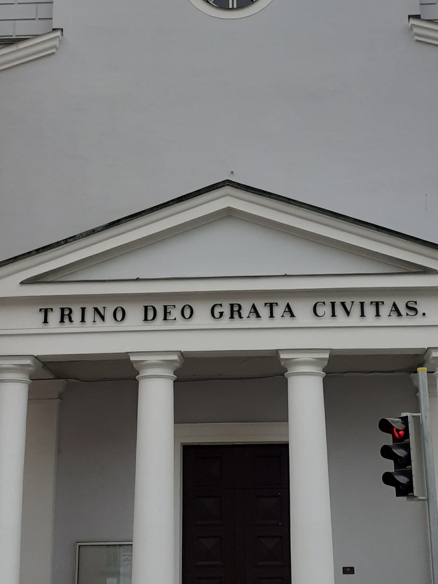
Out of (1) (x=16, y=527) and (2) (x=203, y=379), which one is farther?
(2) (x=203, y=379)

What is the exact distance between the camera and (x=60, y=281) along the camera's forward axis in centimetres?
1262

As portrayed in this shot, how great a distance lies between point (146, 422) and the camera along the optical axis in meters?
12.4

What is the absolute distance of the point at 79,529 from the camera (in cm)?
1436

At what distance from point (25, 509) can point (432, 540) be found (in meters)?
6.53

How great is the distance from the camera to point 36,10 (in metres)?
16.5

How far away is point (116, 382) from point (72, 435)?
92 centimetres

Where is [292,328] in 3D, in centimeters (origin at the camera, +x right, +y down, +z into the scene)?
(86, 42, 1246)

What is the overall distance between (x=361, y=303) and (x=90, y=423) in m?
4.37

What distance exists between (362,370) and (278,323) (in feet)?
7.32

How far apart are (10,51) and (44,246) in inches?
161

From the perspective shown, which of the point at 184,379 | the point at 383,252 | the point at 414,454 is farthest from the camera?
the point at 184,379

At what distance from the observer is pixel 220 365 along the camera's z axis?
1384 centimetres

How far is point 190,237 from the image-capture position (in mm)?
12838

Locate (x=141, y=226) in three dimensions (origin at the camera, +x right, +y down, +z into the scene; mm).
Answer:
(-929, -784, 12679)

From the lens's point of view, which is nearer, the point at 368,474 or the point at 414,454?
the point at 414,454

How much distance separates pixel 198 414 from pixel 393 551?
3134 millimetres

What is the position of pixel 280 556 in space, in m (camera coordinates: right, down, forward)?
(0.82, 3.48, 14.36)

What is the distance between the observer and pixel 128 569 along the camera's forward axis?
14.2 m

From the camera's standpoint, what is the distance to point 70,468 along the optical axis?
1455cm

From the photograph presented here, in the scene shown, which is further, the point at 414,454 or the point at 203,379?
the point at 203,379

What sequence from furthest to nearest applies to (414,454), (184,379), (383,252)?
(184,379) > (383,252) > (414,454)

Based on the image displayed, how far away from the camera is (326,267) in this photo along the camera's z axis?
12605mm
